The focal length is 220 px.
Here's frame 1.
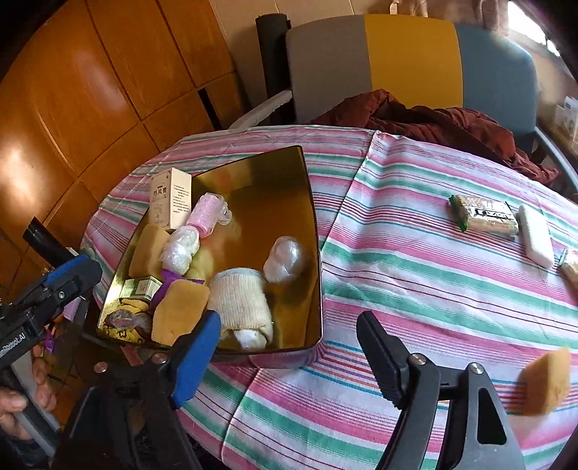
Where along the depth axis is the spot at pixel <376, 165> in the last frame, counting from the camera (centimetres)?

32.1

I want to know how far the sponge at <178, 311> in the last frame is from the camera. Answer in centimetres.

15.3

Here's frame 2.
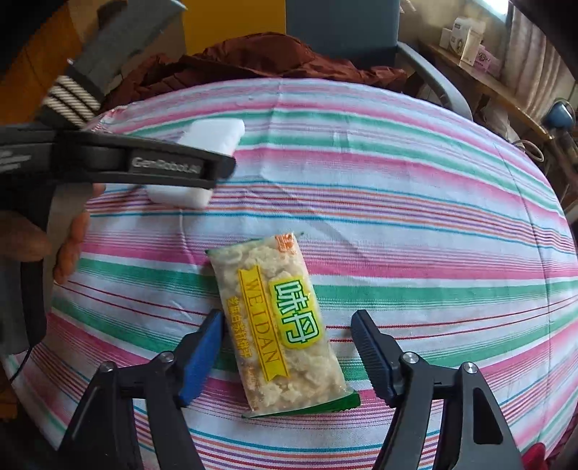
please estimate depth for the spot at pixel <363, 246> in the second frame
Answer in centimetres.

14.2

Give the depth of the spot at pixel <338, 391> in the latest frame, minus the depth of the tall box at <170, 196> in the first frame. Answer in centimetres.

-19.4

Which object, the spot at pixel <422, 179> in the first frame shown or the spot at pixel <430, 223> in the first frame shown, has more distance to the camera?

spot at pixel <422, 179> in the first frame shown

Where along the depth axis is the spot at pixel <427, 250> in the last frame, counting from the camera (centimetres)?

13.9

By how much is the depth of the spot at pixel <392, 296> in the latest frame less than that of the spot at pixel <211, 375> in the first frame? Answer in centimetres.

5.4

